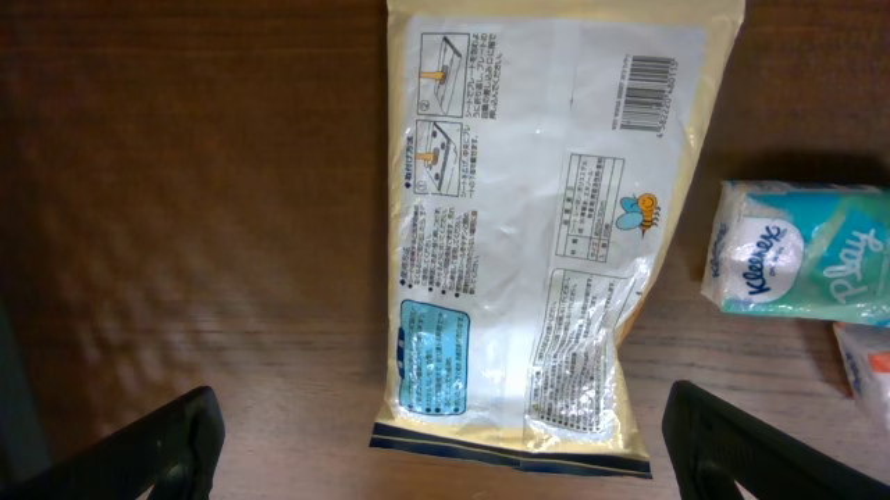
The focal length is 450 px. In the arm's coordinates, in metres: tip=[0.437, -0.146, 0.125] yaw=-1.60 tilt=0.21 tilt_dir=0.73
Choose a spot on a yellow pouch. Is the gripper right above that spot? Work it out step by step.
Yellow pouch: at (541, 238)
Going straight down, the gripper lands at: (477, 259)
Error right in the picture ~ 0.026 m
Error up in the picture ~ 0.011 m
Picture right, in the arm's axes = (cos(yaw), sin(yaw)) = (cos(-1.60), sin(-1.60)) = (-0.029, -1.000)
Picture up, in the arm's axes = (-sin(yaw), cos(yaw)) = (1.000, -0.029)
Move = error right * picture right + error up * picture up = 0.026 * (-0.029, -1.000) + 0.011 * (1.000, -0.029) = (0.010, -0.026) m
Goal = tip + move = (0.437, -0.146) + (0.010, -0.026) = (0.447, -0.172) m
Distance to move = sqrt(0.010**2 + (-0.026)**2) = 0.028 m
Lined up (within 0.02 m)? 0.028 >= 0.02, so no
